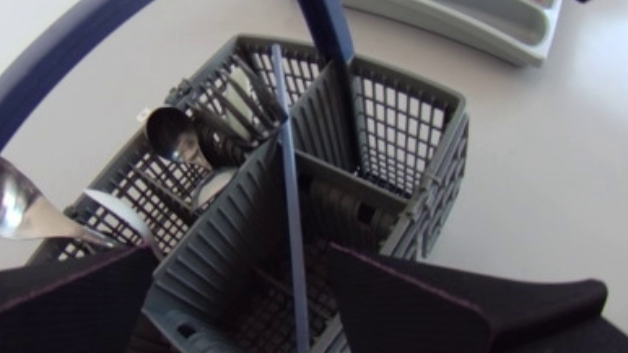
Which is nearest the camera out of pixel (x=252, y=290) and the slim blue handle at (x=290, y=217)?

In the depth comparison of pixel (x=252, y=290) and the slim blue handle at (x=290, y=217), the closer one is the slim blue handle at (x=290, y=217).

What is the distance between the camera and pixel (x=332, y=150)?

The scene depth at pixel (x=332, y=150) is 22.4cm.

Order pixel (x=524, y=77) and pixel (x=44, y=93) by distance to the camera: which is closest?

Between pixel (x=524, y=77) and pixel (x=44, y=93), the one more in the foreground is pixel (x=44, y=93).

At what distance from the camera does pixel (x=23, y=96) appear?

As far as I can tell, pixel (x=23, y=96) is 6.5cm from the camera.

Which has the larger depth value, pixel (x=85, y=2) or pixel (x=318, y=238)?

Of pixel (x=85, y=2) and pixel (x=318, y=238), the one with the larger depth is pixel (x=318, y=238).

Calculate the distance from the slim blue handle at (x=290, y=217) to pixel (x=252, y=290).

The slim blue handle at (x=290, y=217) and pixel (x=252, y=290) are 6.5cm apart.

